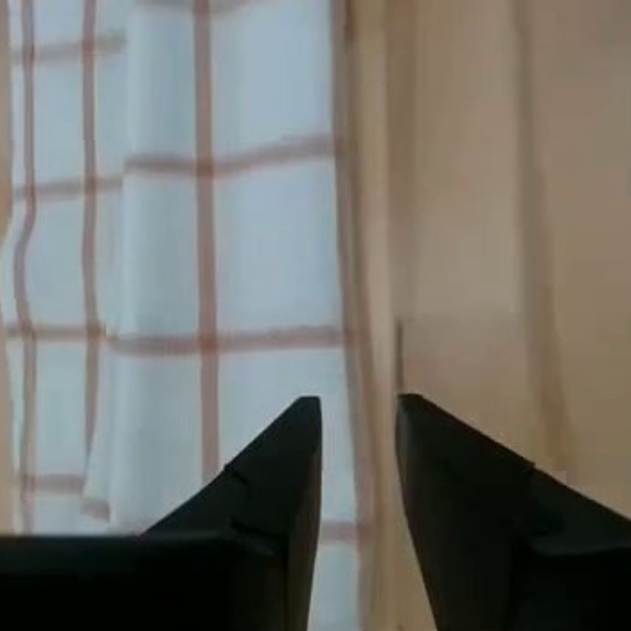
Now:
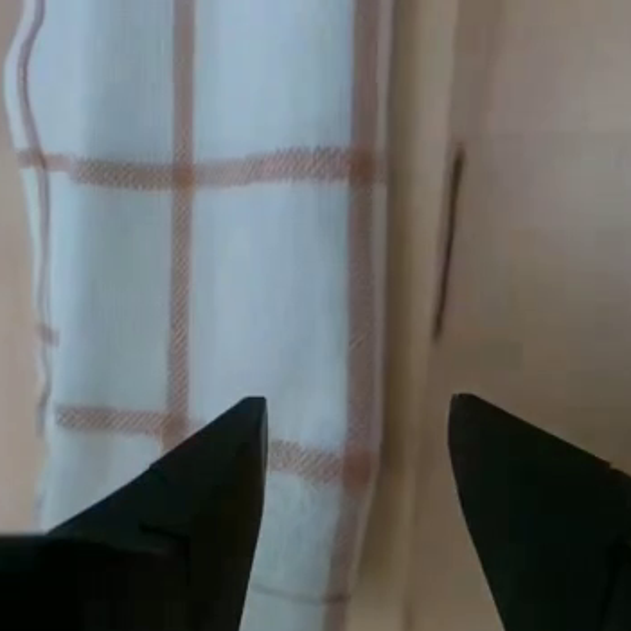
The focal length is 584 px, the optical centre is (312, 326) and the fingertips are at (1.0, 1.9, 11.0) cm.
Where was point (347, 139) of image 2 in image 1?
[338, 319]
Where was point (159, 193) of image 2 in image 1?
[190, 357]
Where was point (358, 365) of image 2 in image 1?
[359, 462]
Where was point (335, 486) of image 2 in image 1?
[353, 543]
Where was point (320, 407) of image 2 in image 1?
[341, 490]
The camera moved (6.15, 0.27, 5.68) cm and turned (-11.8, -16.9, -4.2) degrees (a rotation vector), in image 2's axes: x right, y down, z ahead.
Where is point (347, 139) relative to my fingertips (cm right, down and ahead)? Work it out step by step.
Same point in image 1: (338, 319)
Lens distortion: small
With the camera's turn undone = (338, 319) rotated by (11.8, 16.9, 4.2) degrees = (527, 201)
Shift in x = 527 - 347 = 180 px
Pixels from centre = 527 - 312 = 215 px
Depth = (focal length × move right - pixels from centre × move ahead) / shift = (584 × 6.15 - 215 × 5.68) / 180 = (3591.6 - 1221.2) / 180 = 2370.4 / 180 = 13.2 cm
Right of the camera = (x - centre x) × depth / focal length = (347 - 312) × 13.2 / 584 = 0.8 cm
Down from the camera = (y - centre y) × depth / focal length = (139 - 326) × 13.2 / 584 = -4.2 cm
From the fingertips = (right, down, depth) - fingertips = (0.8, -4.2, 13.2) - (1.0, 1.9, 11.0) = (-0.2, -6.1, 2.2) cm
Between the fingers? no
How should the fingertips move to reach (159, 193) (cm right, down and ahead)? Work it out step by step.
Same point in image 1: (190, 357)
Lens distortion: small
With the camera's turn undone = (190, 357) rotated by (11.8, 16.9, 4.2) degrees = (367, 233)
Shift in x = 367 - 159 = 208 px
Pixels from centre = 367 - 312 = 55 px
Depth = (focal length × move right - pixels from centre × move ahead) / shift = (584 × 6.15 - 55 × 5.68) / 208 = (3591.6 - 312.4) / 208 = 3279.2 / 208 = 15.8 cm
Right of the camera = (x - centre x) × depth / focal length = (159 - 312) × 15.8 / 584 = -4.1 cm
Down from the camera = (y - centre y) × depth / focal length = (193 - 326) × 15.8 / 584 = -3.6 cm
From the fingertips = (right, down, depth) - fingertips = (-4.1, -3.6, 15.8) - (1.0, 1.9, 11.0) = (-5.1, -5.5, 4.8) cm
Between the fingers? no
